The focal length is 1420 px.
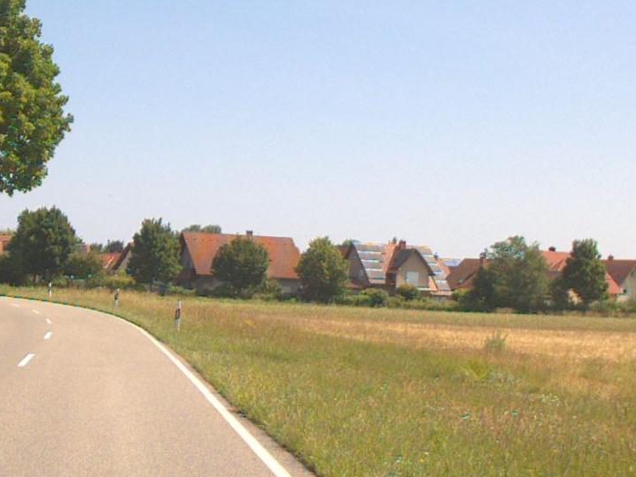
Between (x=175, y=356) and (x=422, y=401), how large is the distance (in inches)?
446

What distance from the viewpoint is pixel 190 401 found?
58.8 feet

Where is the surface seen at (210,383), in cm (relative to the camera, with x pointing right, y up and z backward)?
(-162, -208, -2134)

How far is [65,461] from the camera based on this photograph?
11.8 metres

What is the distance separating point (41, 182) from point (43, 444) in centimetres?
4074

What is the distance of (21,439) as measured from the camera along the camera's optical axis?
1327 cm

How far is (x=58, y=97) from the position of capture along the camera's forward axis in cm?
5024

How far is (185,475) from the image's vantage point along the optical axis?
11135mm

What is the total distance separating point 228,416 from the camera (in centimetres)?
1593

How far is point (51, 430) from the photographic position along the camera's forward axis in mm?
14219

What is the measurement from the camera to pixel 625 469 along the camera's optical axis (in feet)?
35.6

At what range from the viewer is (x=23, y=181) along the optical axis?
52.3 metres

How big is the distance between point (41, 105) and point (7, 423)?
34332 millimetres

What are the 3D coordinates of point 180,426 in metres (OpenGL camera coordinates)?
(-1.44, -1.88, -14.80)

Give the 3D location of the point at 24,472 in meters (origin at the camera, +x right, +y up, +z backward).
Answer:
(-2.34, -1.79, -11.15)

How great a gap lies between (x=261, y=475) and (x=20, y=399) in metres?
7.24
